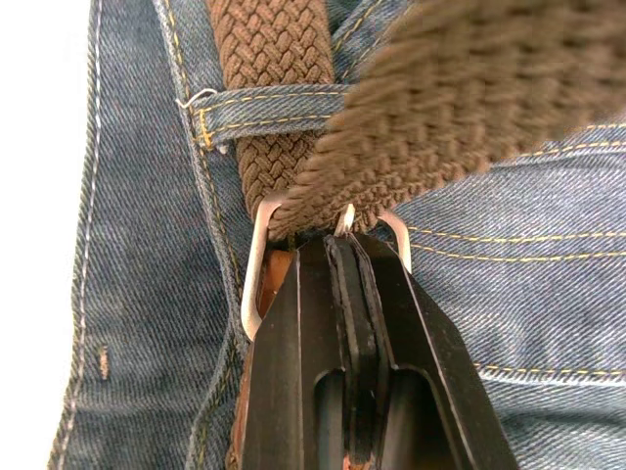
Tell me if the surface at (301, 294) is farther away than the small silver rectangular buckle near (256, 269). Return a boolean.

False

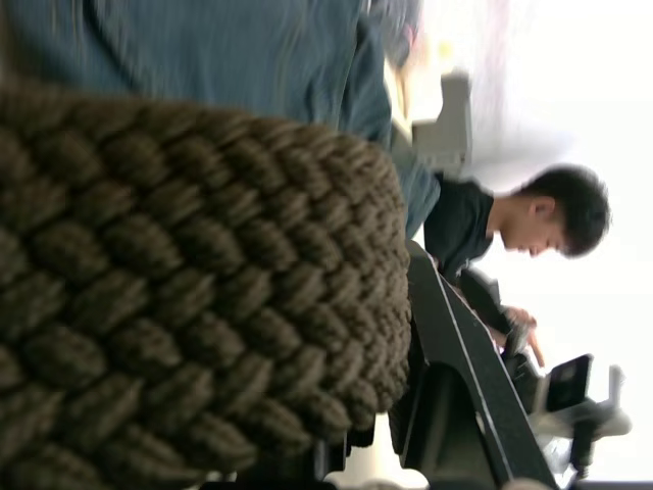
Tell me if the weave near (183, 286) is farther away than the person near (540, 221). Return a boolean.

False

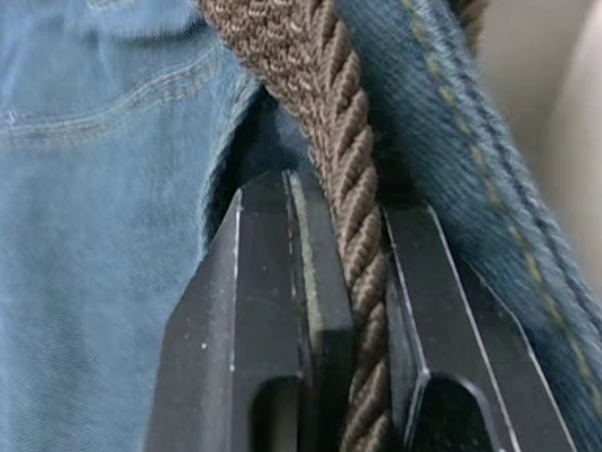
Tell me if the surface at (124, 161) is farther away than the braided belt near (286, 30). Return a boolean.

True

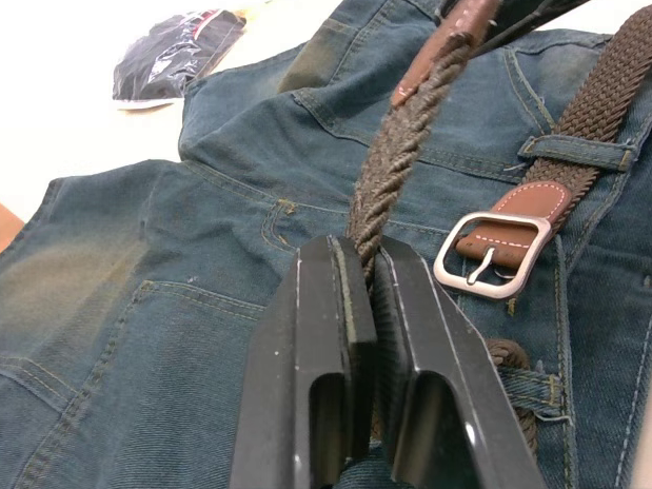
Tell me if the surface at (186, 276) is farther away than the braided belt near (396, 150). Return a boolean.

True

